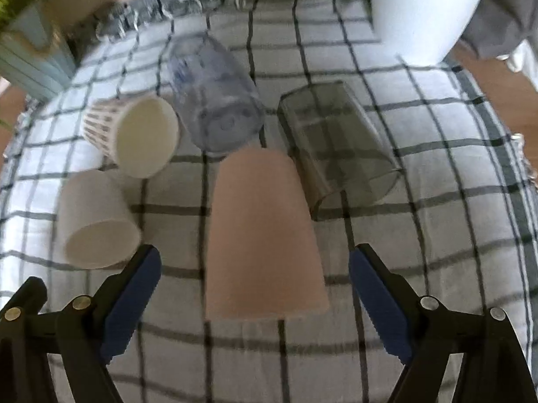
If something struck the checked cloth at pixel column 447, row 153 on its left as seen in the photo, would the checked cloth at pixel column 447, row 153 move toward the edge or the middle of the frame? the edge
To tow the checked cloth at pixel column 447, row 153 closer to the centre of the photo, which side of it should the rope be tied to, right or left? left
